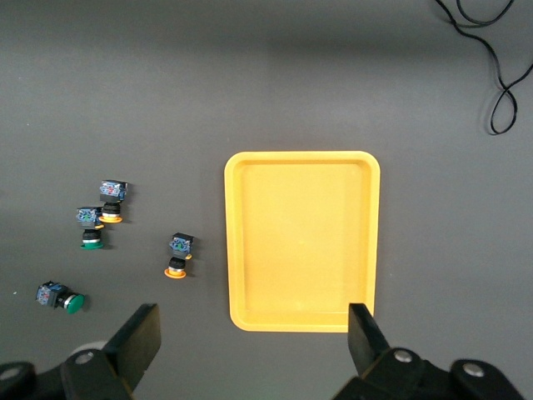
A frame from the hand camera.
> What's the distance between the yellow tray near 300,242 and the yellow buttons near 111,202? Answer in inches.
14.0in
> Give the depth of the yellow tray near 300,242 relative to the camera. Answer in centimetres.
60.1cm
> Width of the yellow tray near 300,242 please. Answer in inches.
10.5in
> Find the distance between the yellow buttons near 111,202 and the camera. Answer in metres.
0.588m
